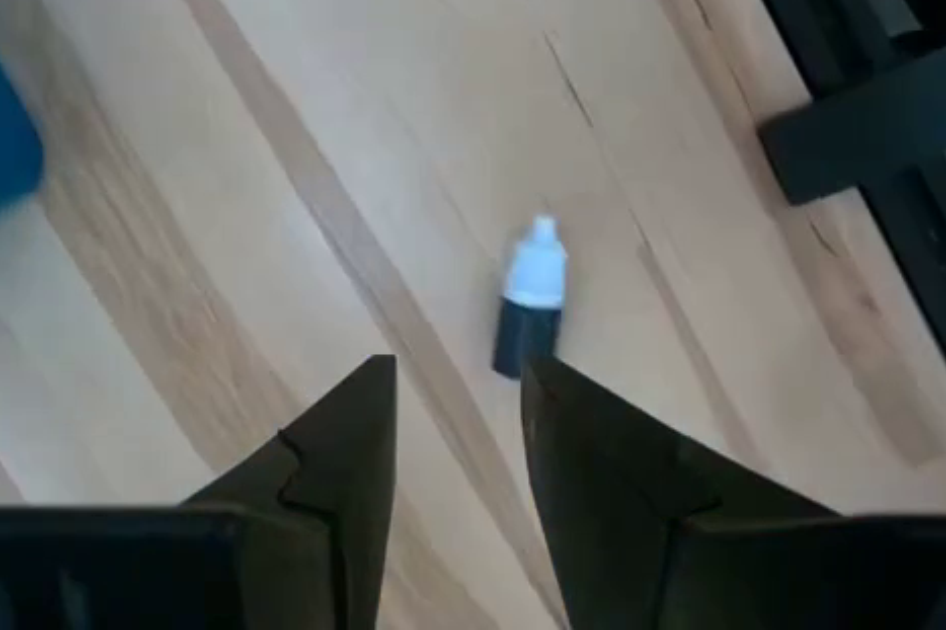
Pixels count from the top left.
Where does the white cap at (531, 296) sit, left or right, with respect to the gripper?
right
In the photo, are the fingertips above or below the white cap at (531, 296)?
below
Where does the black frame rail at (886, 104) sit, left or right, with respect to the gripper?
right
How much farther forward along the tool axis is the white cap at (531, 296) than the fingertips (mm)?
around 80 millimeters
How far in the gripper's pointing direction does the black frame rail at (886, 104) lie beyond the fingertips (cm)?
around 7.8 centimeters
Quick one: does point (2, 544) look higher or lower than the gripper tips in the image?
lower
